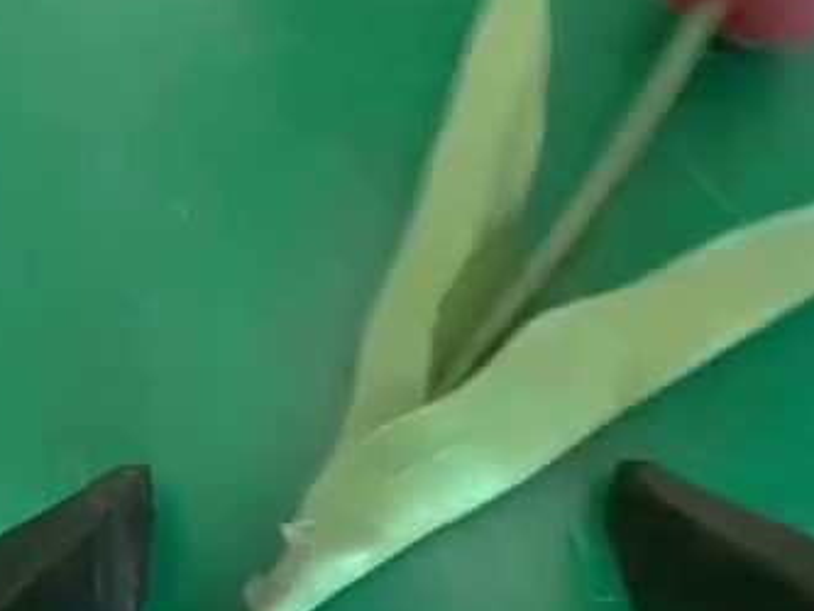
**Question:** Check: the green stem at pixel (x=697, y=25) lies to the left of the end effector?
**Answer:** Nope.

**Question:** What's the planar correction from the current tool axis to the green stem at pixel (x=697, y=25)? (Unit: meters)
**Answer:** Right by 0.050 m and up by 0.063 m.

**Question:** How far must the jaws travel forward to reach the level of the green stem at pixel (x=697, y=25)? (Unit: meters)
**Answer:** 0.038 m.

